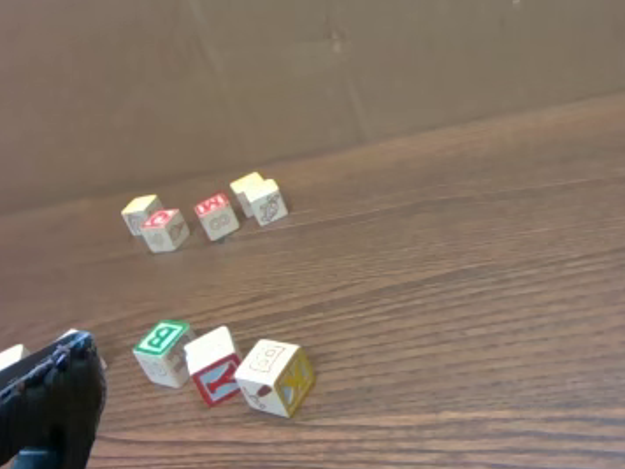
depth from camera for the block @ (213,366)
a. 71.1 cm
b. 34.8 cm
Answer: b
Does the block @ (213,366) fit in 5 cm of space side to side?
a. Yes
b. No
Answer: a
